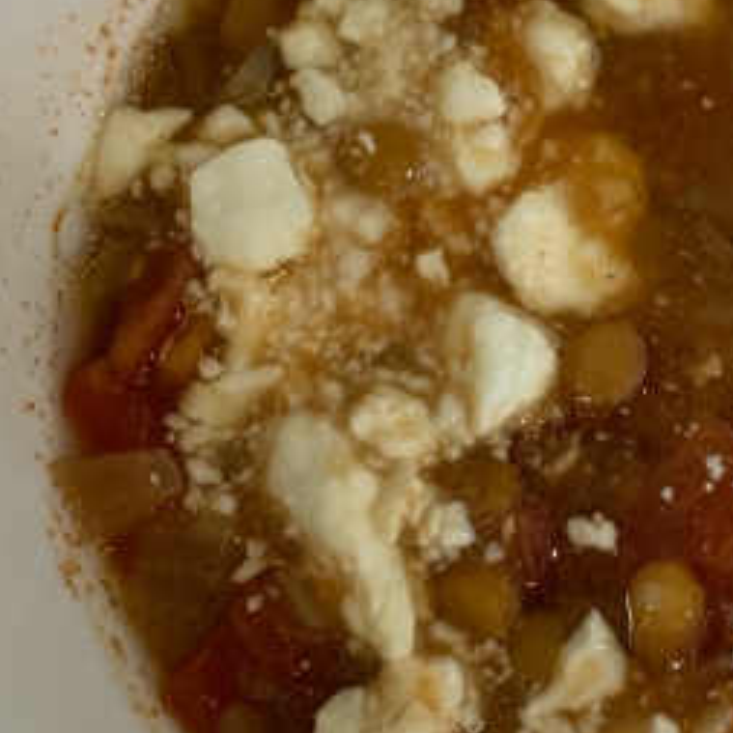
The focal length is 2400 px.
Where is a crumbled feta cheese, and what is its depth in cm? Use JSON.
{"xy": [349, 525], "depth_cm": 23.1}
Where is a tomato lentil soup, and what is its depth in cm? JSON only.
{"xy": [708, 378], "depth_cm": 24.3}
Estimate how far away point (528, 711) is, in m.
0.236
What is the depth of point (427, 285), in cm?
24.2
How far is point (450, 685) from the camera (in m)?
0.233
